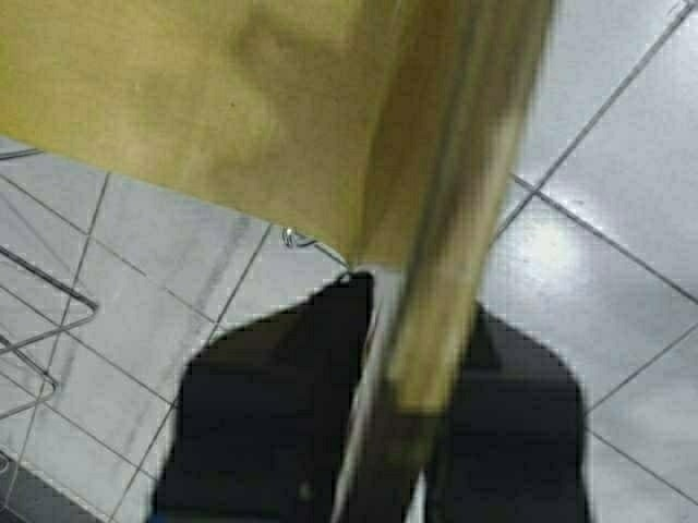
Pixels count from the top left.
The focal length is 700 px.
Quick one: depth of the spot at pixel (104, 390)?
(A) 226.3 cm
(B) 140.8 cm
B
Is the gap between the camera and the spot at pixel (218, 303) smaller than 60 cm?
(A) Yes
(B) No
B
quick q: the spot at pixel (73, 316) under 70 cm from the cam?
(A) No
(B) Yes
A
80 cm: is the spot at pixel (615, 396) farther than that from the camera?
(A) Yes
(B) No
A
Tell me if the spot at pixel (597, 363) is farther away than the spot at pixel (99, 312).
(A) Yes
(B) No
B
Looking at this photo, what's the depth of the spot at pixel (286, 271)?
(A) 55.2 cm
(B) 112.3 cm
B
